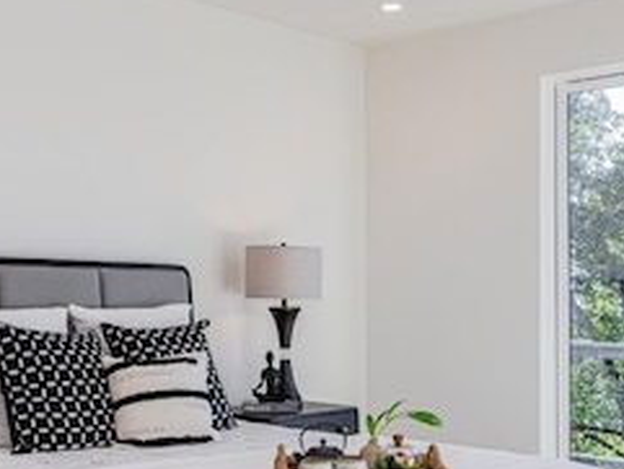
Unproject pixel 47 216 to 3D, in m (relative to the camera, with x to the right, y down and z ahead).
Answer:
(-1.17, -0.08, 4.37)

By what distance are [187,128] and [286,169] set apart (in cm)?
73

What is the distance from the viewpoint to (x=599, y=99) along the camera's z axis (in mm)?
5204

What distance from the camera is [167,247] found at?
487 centimetres

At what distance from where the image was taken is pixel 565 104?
17.4 ft

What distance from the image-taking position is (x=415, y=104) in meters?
5.77

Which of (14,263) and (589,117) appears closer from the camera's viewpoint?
(14,263)

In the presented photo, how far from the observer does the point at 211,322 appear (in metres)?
4.99

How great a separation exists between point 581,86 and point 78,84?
2584mm

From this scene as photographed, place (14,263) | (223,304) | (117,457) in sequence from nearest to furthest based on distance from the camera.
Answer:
(117,457) → (14,263) → (223,304)

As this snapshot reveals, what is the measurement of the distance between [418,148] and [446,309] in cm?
95

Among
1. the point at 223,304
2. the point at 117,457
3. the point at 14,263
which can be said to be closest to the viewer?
the point at 117,457

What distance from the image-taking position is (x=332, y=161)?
5.83m

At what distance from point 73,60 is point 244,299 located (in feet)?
5.04

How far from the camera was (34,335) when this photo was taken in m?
3.64

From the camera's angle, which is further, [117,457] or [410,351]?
[410,351]

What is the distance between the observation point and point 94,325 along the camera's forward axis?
13.3ft

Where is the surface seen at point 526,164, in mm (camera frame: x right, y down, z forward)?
(1135, -365, 5254)

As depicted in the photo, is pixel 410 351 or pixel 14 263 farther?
pixel 410 351

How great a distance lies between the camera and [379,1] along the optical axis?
16.5 feet

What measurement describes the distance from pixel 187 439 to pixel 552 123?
9.06 feet

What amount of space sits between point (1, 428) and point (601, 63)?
3343 mm

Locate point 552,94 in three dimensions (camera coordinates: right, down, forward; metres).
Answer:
(1.28, -0.74, 5.31)
